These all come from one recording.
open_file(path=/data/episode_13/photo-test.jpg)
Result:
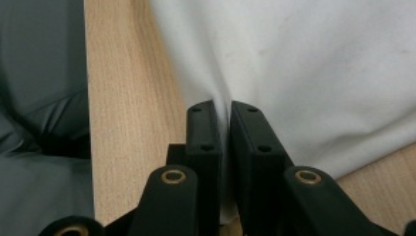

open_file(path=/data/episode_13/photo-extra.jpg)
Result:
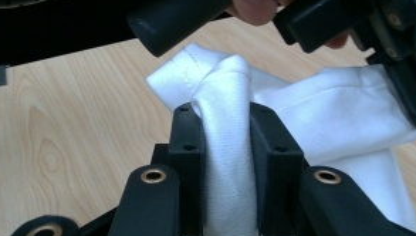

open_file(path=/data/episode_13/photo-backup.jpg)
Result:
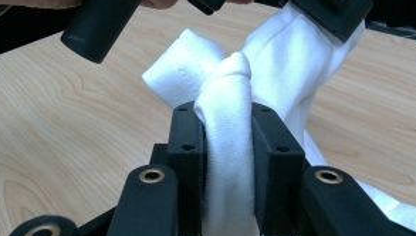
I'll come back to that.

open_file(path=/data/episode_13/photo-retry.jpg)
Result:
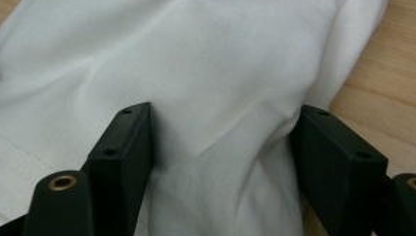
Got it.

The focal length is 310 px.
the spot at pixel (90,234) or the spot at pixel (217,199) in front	spot at pixel (90,234)
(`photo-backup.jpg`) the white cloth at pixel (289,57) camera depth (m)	0.145
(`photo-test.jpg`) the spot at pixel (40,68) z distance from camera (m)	0.325
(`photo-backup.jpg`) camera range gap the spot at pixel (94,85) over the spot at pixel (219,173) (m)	0.288
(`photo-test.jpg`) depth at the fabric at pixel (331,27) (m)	0.126
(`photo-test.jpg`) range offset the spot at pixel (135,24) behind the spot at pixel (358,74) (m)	0.042
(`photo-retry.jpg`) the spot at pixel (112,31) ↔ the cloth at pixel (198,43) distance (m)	0.037
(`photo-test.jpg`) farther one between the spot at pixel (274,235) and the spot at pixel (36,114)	spot at pixel (36,114)
